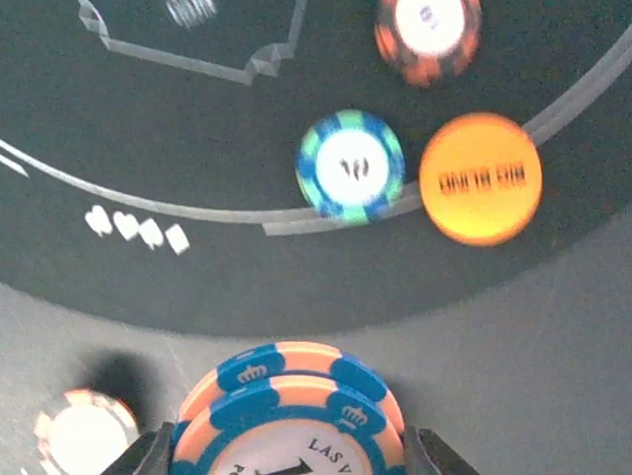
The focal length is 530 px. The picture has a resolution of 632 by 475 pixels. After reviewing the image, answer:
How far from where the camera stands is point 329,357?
0.084m

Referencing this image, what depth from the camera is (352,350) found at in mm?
223

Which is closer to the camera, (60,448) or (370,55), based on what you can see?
(60,448)

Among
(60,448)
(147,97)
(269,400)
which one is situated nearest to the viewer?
(269,400)

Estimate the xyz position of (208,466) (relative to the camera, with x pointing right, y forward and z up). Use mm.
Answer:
(-15, 73, -33)

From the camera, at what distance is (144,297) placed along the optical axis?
0.212 metres

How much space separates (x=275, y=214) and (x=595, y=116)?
13.6 cm

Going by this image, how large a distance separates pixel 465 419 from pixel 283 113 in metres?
0.149

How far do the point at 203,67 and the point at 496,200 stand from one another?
0.128 meters

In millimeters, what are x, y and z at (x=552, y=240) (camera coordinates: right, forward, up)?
(97, 227, -1)

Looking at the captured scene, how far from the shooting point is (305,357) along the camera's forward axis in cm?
8.3

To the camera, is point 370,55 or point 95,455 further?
point 370,55

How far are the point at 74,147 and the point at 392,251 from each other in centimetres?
13.5

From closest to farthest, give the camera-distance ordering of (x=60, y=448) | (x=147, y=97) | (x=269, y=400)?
(x=269, y=400) → (x=60, y=448) → (x=147, y=97)

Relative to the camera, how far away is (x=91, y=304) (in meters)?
0.210

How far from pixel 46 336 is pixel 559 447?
22.4 cm

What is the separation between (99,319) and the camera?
212 millimetres

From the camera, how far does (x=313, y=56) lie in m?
0.216

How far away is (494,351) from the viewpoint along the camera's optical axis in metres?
0.228

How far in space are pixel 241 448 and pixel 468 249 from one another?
0.550 ft

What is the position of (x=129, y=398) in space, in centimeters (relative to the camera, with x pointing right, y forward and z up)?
(-7.8, 21.4, -6.7)

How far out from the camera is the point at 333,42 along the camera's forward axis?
0.711ft

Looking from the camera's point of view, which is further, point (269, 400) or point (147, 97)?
point (147, 97)
